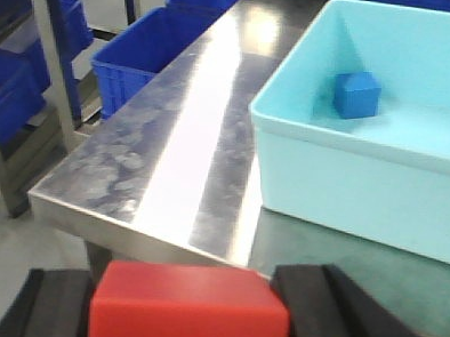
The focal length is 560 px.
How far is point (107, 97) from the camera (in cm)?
126.1
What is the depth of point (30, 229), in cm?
157.2
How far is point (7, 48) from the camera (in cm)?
165.2
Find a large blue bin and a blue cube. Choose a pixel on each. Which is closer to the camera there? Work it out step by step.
Large blue bin: pixel (151, 43), depth ≈ 140.4 cm
Blue cube: pixel (356, 96), depth ≈ 56.7 cm
Compare the depths: 56.7 < 140.4
Closer to the camera: blue cube
